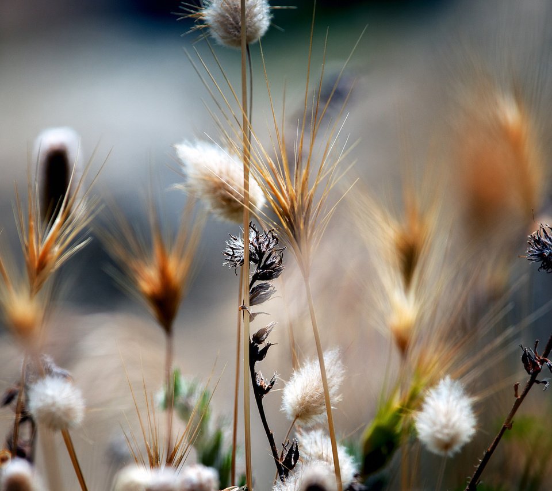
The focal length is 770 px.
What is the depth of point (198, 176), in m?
0.18
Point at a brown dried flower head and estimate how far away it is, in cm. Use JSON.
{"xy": [156, 262], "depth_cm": 20.7}
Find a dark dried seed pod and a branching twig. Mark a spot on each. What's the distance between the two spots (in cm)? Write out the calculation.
Dark dried seed pod: pixel (291, 457), depth ≈ 17.6 cm
Branching twig: pixel (263, 414), depth ≈ 17.0 cm
Offset in the image plane ≈ 1.3 cm
Depth offset = 17.6 - 17.0 = 0.6 cm
Distance = √(offset in the image plane² + depth offset²) = √(1.3² + 0.6²) = 1.4 cm
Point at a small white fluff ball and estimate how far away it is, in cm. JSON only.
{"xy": [218, 179], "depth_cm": 18.3}
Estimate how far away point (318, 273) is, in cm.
27.8
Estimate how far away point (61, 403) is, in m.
0.17
